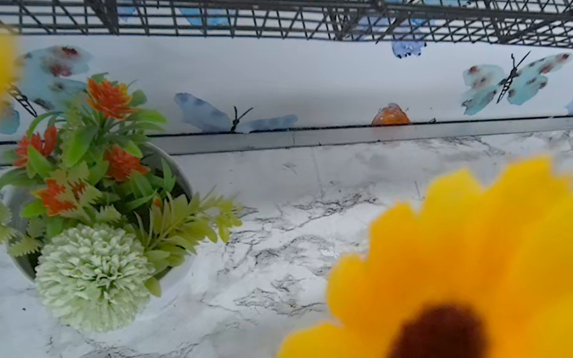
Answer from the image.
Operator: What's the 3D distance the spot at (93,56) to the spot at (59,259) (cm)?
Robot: 21.5 cm.
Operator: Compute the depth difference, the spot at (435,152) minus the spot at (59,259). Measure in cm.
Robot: 28.2 cm.
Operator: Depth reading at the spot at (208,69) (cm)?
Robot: 47.0 cm.
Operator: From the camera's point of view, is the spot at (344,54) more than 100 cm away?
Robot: Nope.
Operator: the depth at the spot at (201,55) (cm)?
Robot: 45.4 cm.
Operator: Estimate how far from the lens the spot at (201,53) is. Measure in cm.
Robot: 45.2 cm.
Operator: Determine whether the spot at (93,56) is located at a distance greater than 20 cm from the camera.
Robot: Yep.
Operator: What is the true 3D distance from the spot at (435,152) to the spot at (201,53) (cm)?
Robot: 30.7 cm.
